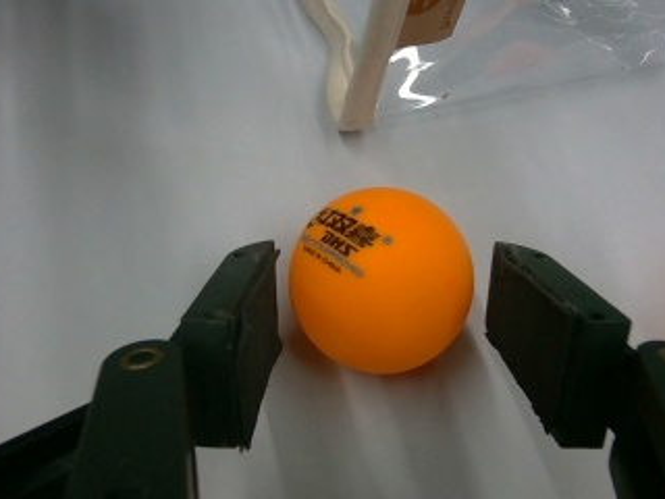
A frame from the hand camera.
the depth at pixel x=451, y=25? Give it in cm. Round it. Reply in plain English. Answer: Close to 11 cm.
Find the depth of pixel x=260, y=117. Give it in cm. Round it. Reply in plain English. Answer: I'd estimate 14 cm.
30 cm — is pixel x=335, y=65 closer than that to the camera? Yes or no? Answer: yes
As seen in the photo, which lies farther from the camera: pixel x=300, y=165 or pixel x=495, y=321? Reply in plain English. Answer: It would be pixel x=300, y=165.
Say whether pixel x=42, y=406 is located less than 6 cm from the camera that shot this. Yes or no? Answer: no
